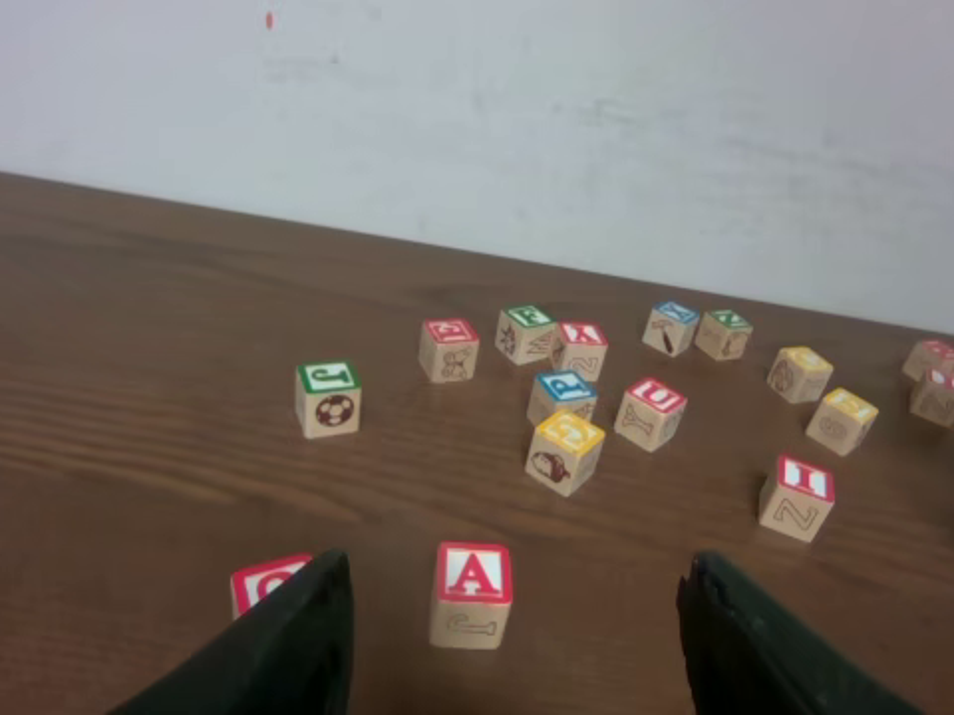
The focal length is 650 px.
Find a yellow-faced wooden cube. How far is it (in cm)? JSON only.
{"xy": [801, 370], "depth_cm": 46.9}
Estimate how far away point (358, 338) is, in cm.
45.2
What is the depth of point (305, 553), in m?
0.292
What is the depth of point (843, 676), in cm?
6.1
